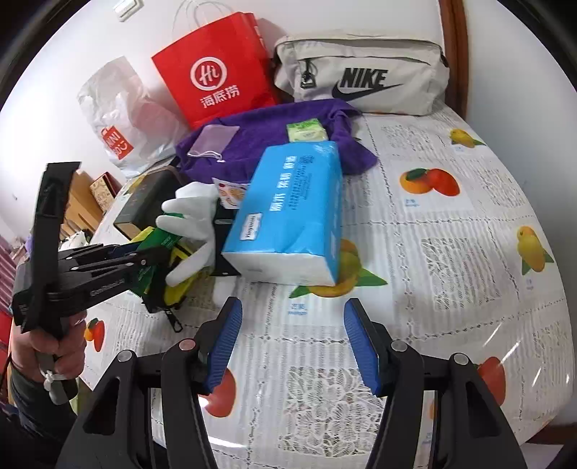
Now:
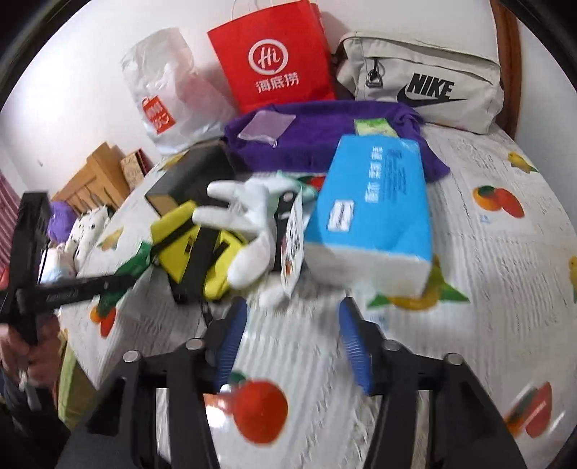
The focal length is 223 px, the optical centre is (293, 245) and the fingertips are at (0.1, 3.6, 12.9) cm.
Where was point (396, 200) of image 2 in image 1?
[296, 205]
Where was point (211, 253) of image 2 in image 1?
[169, 266]
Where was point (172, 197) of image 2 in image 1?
[135, 225]
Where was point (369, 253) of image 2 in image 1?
[271, 254]
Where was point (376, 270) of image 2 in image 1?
[284, 266]
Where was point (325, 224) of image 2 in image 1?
[238, 235]
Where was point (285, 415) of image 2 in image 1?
[235, 392]
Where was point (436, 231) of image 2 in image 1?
[356, 223]
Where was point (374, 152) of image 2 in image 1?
[287, 162]
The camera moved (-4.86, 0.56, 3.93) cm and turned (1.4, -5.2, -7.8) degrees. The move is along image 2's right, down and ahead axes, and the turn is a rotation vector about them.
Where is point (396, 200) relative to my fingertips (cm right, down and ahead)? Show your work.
Same point in image 1: (296, 205)
Lens distortion: too large to triangulate
Depth ≈ 14.3 cm
Right of the camera ≈ 7.3 cm
Down from the camera ≈ -3.2 cm
Offset = (right, down, depth) - fingertips = (7.3, -3.2, 14.3) - (0.1, 3.6, 12.9) = (7.2, -6.8, 1.4) cm
Would closing now pinch that exact spot? no
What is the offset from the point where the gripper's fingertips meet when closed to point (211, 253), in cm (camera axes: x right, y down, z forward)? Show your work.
Same point in image 1: (169, 266)
Lens distortion: too large to triangulate
Depth ≈ 19.5 cm
Right of the camera ≈ -7.5 cm
Down from the camera ≈ 0.7 cm
Offset = (right, down, depth) - fingertips = (-7.5, 0.7, 19.5) - (0.1, 3.6, 12.9) = (-7.6, -2.9, 6.6) cm
Would closing now pinch that exact spot? no
